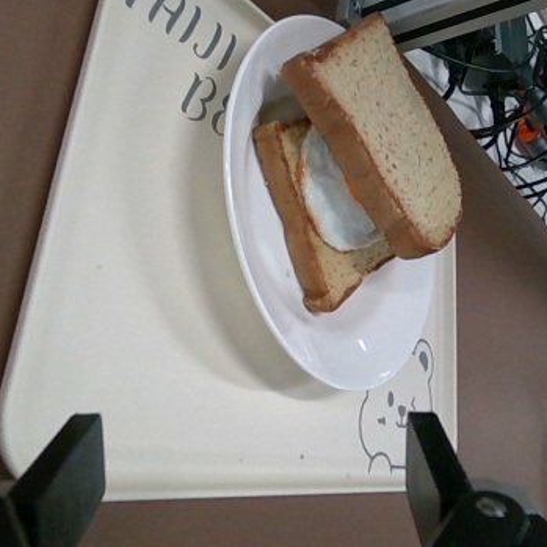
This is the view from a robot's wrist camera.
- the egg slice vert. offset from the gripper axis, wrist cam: 32 mm up.
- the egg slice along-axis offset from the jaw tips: 203 mm.
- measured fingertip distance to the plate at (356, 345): 219 mm.
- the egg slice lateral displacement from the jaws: 39 mm right.
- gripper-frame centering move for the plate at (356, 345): 49 mm right / 45 mm down.
